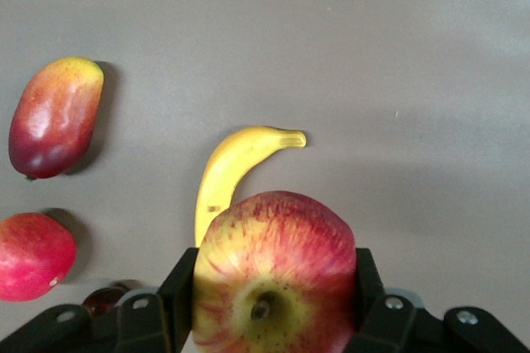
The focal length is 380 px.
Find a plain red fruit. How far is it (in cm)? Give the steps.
Location: (24, 255)
Edges: (29, 212), (29, 300)
Size in the image = 300 - 212 = 88 px
Physical size ≈ 7.8 cm
Distance = focal length × physical size / size in the image = 380 × 7.8 / 88 = 33.7 cm
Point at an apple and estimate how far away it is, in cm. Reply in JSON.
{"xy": [274, 278], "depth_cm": 13.3}
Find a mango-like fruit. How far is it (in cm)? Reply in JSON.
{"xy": [53, 116], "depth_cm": 33.7}
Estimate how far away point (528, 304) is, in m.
0.414
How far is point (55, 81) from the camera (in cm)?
33.8
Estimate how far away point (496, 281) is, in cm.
41.2
